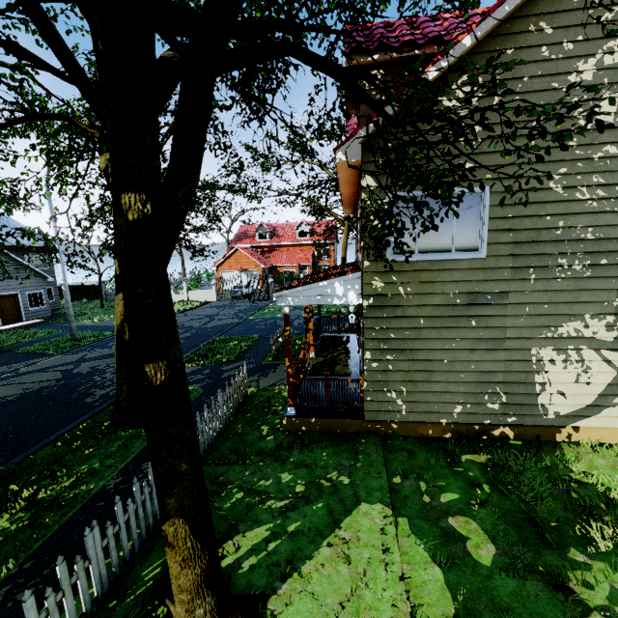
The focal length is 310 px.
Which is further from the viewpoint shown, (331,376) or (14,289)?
(14,289)

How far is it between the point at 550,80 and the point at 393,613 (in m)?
8.82

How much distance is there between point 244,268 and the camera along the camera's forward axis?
4025cm

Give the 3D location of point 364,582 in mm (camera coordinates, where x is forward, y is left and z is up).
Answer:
(4000, -719, -3544)

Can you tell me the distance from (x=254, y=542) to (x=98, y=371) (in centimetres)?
1176

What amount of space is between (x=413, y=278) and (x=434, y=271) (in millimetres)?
436

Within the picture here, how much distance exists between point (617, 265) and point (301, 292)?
20.8 ft

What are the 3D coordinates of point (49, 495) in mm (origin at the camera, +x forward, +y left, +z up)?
(6051, 5077, -3659)

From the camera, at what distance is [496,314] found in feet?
21.5

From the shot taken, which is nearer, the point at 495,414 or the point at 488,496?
the point at 488,496

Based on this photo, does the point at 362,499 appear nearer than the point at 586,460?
Yes

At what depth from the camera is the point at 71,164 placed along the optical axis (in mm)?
5629

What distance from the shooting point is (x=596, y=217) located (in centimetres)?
600

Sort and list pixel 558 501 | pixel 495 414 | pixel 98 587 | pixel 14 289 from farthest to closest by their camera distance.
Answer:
pixel 14 289
pixel 495 414
pixel 558 501
pixel 98 587

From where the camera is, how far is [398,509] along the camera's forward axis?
5234 millimetres

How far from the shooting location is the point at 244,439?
7.48 metres

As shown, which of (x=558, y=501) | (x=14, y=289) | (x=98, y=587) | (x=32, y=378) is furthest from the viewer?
(x=14, y=289)

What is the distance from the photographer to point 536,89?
575 cm

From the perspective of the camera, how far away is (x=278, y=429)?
25.6 feet

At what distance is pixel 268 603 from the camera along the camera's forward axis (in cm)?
388

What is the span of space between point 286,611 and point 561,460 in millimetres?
5771

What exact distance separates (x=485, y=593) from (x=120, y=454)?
7444 millimetres

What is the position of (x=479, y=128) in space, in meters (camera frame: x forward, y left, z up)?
(5.99, -3.30, 3.49)
